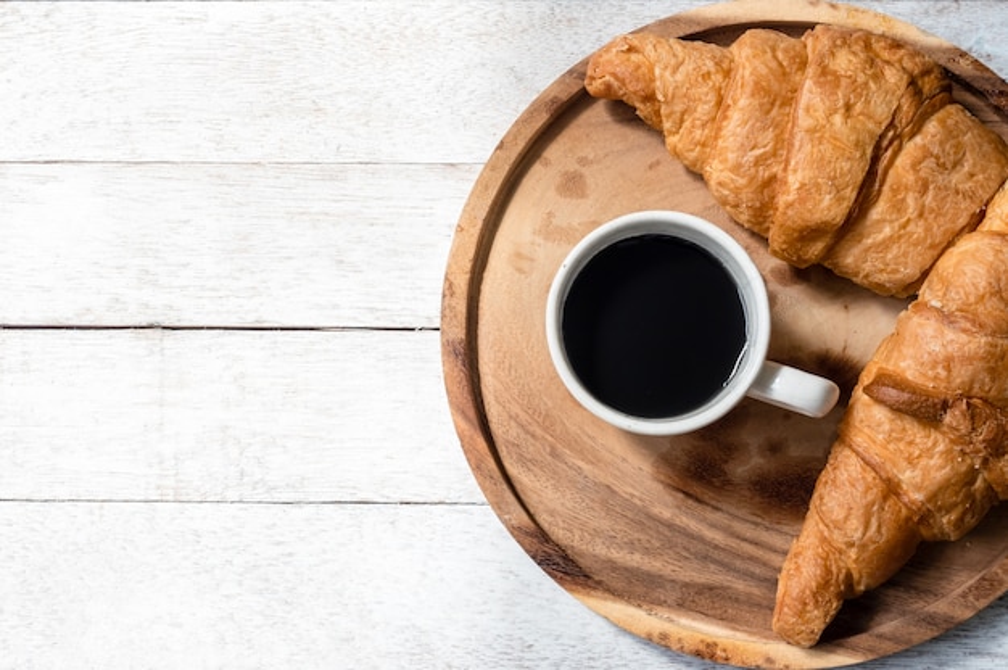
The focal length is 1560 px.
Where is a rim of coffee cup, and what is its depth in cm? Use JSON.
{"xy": [730, 263], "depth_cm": 52.8}
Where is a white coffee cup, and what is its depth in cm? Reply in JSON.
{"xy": [669, 308], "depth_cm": 53.9}
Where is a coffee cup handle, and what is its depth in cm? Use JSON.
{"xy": [794, 390], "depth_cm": 51.0}
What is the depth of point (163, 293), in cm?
60.9
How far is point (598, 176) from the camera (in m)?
0.567
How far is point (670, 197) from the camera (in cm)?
56.4
